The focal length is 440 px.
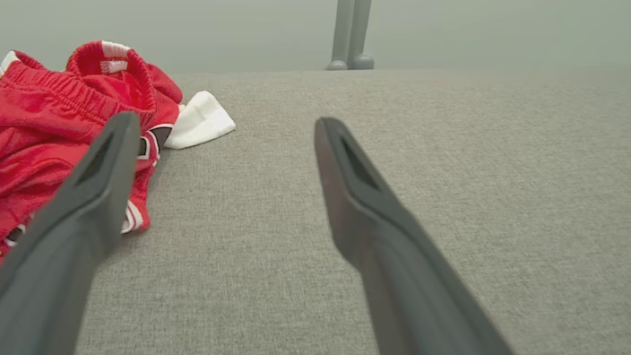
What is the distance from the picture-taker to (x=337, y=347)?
231mm

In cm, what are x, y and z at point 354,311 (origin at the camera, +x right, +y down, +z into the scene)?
(1.8, 6.7, 24.6)

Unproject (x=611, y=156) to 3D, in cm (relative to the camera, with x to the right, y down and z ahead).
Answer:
(22.2, -1.9, 38.5)

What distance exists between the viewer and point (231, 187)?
0.30 metres

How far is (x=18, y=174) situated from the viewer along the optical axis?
0.18 metres

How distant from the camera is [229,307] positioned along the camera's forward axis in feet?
0.77

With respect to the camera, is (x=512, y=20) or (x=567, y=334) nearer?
(x=567, y=334)

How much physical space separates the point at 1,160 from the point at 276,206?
0.544 ft

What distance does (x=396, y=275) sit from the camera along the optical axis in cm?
7.4

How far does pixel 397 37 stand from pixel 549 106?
422 millimetres

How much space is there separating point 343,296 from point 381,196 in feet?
0.58

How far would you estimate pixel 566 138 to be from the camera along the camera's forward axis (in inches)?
15.74

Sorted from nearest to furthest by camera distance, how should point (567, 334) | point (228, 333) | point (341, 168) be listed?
1. point (341, 168)
2. point (228, 333)
3. point (567, 334)

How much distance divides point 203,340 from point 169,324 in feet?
0.06

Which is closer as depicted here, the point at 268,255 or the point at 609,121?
the point at 268,255

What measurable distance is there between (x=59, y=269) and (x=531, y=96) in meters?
0.48

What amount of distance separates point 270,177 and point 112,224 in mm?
236

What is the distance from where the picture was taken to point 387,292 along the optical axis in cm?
7.4

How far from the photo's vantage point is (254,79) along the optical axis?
1.470ft

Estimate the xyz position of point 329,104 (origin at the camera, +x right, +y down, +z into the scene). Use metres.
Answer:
(0.013, -0.067, 0.409)

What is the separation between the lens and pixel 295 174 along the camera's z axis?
320 mm

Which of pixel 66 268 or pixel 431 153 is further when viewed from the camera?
pixel 431 153

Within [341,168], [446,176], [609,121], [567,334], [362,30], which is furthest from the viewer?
[362,30]
